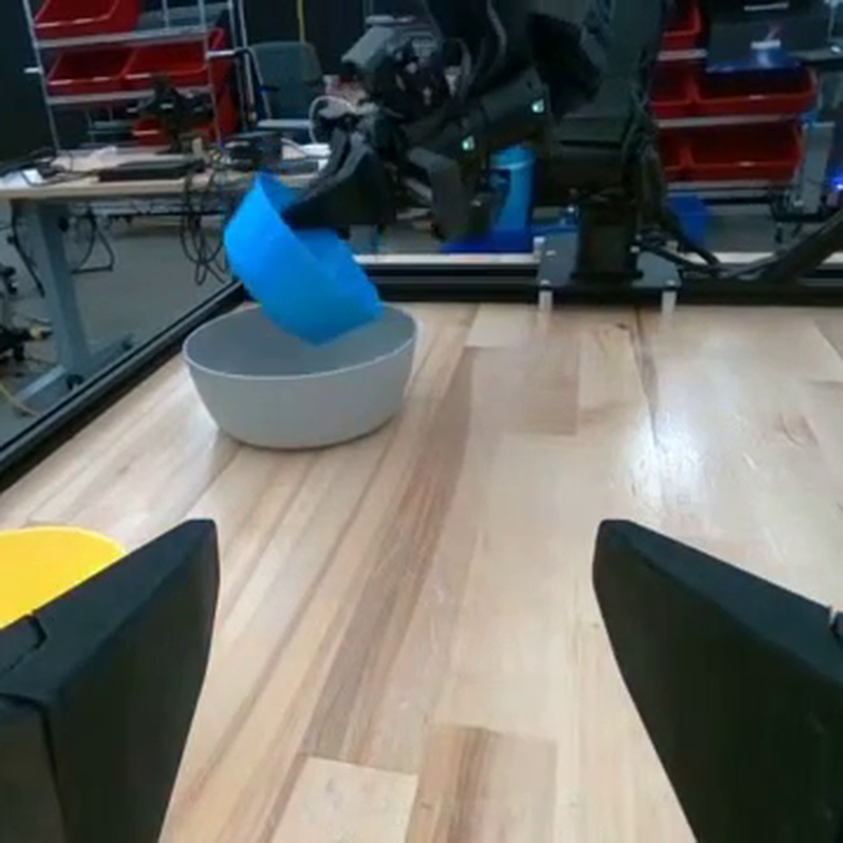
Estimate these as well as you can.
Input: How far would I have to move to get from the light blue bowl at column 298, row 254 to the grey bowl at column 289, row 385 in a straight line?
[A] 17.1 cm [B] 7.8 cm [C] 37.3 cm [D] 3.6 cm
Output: [B] 7.8 cm
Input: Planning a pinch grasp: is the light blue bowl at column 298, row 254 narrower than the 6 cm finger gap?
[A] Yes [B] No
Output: [B] No
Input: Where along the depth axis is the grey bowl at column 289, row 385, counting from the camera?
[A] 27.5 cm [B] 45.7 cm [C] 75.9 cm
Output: [B] 45.7 cm
